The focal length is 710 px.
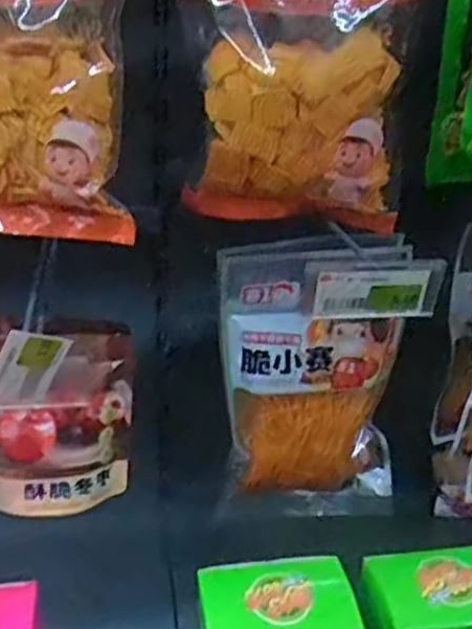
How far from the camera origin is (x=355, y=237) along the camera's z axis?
1.968 ft

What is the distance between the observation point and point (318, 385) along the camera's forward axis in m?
0.639

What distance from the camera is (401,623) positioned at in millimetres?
563

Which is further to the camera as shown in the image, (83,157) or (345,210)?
(345,210)

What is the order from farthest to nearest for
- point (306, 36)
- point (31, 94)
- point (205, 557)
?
point (205, 557)
point (306, 36)
point (31, 94)

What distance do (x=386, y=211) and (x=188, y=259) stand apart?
28.3 cm

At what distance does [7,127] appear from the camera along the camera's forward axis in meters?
0.483

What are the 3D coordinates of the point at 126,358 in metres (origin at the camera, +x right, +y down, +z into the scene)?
(-0.093, 0.037, 0.601)

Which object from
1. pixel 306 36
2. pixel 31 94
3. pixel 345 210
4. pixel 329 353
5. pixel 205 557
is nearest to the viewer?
pixel 31 94

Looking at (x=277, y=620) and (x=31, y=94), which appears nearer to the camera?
(x=31, y=94)

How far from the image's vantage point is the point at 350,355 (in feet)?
2.101

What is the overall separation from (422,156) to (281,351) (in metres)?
0.220

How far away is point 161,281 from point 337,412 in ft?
0.930

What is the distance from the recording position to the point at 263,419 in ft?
2.136

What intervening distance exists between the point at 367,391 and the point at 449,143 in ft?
0.774

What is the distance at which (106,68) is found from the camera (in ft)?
1.608

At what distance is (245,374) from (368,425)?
0.149 meters

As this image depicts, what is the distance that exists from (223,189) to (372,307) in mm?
156

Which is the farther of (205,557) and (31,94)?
(205,557)

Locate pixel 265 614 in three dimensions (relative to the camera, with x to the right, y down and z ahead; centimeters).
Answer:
(2.2, 22.9, 55.4)

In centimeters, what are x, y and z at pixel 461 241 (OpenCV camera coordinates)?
(22.0, -7.2, 69.7)

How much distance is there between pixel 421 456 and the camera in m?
0.956

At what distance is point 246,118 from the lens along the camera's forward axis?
52.8 centimetres
